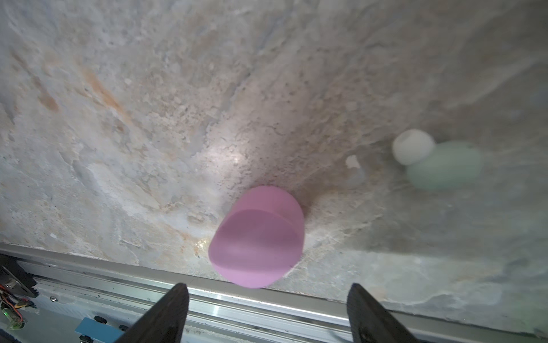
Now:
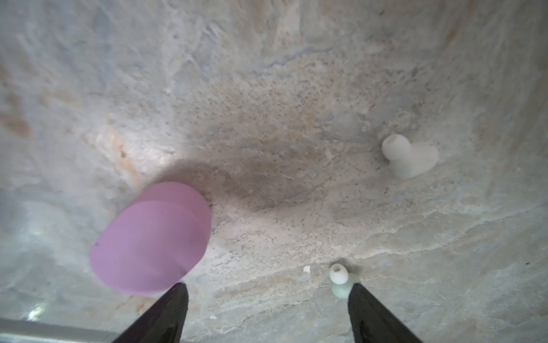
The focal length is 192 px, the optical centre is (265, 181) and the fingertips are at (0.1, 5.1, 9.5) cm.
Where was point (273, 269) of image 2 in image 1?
[299, 176]
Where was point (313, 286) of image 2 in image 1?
[380, 191]
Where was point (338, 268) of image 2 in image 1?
[406, 135]
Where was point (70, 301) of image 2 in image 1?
[152, 247]
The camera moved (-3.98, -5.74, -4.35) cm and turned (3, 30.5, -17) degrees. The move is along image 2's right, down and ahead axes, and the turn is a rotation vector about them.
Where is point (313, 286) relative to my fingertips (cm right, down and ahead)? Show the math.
In image 1: (380, 191)
Lens distortion: small, but non-square pixels can throw off triangulation
Depth by eye ≈ 14.8 cm
Right of the camera ≈ 3.7 cm
Down from the camera ≈ 7.5 cm
Offset = (right, down, depth) - fingertips = (3.7, 7.5, 14.8) - (0.1, 5.1, 9.5) = (3.6, 2.4, 5.3) cm
Between the fingers? no
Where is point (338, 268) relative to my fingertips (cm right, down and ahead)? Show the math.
In image 1: (406, 135)
Lens distortion: small, but non-square pixels can throw off triangulation
Depth by eye ≈ 13.7 cm
Right of the camera ≈ 5.2 cm
Down from the camera ≈ 5.7 cm
Offset = (right, down, depth) - fingertips = (5.2, 5.7, 13.7) - (0.1, 5.1, 9.5) = (5.1, 0.6, 4.2) cm
Between the fingers? no
